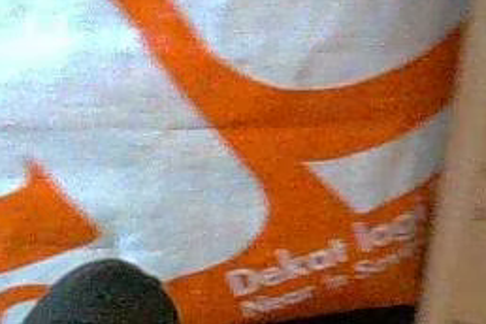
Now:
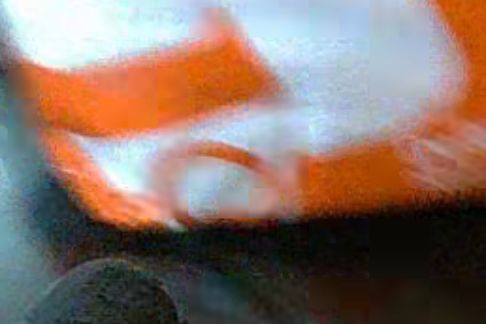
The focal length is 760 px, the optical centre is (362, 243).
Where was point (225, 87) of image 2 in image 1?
[49, 233]
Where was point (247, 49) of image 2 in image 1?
[68, 198]
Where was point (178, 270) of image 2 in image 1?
out of view
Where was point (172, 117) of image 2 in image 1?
out of view
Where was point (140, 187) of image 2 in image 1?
out of view
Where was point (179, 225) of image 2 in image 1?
out of view
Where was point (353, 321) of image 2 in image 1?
out of view
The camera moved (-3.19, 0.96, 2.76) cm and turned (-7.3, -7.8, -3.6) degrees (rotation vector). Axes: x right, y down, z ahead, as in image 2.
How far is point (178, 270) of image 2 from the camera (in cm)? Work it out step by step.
In image 1: out of view, so can't triangulate
Depth ≈ 35.6 cm
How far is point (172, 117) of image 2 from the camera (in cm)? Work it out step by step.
In image 1: out of view, so can't triangulate
Depth ≈ 31.4 cm
